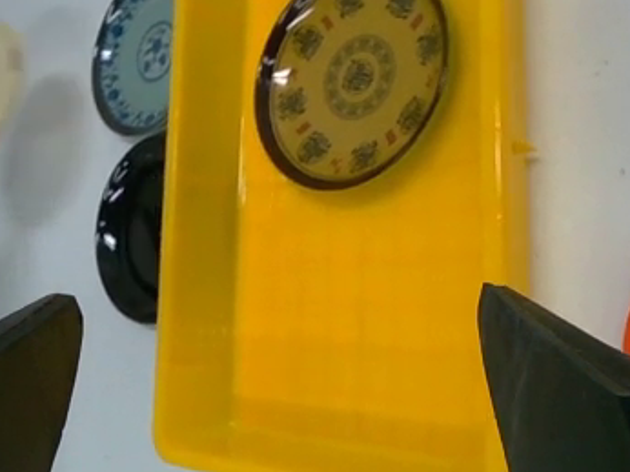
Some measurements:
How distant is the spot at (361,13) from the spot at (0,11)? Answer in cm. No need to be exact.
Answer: 54cm
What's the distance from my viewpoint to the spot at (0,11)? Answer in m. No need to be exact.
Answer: 0.81m
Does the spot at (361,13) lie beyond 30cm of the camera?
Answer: yep
